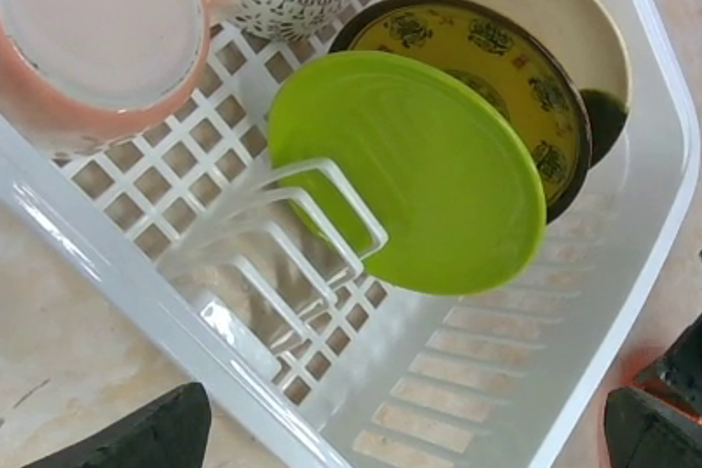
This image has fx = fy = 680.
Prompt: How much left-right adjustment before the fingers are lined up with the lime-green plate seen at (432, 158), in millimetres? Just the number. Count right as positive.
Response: +11

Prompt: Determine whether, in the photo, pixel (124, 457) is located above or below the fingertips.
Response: below

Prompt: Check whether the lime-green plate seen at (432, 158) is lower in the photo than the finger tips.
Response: no

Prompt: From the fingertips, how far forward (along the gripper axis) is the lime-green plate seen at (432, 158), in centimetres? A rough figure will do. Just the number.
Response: 19

